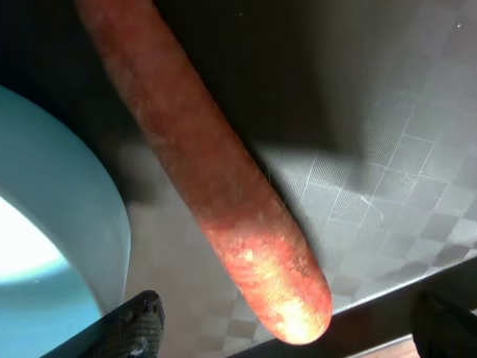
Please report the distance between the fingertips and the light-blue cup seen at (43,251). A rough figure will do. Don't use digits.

ten centimetres

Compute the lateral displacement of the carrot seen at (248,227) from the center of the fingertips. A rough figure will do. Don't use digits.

one centimetre left

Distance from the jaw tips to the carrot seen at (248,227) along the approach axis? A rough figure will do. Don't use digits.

one centimetre

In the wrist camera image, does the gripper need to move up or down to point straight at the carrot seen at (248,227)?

up

